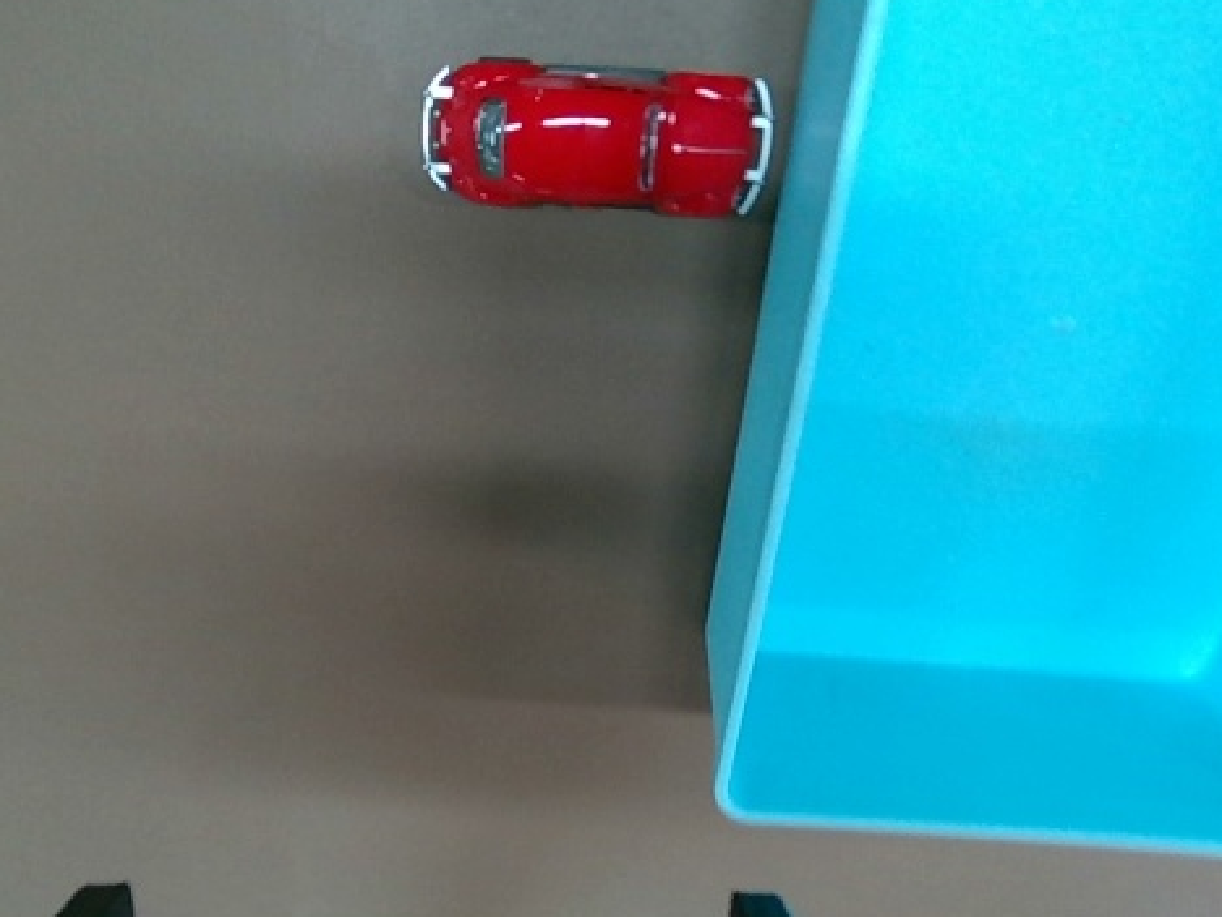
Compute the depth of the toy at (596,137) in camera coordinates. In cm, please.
32.3 centimeters
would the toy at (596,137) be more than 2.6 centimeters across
yes
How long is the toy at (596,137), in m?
0.117 meters
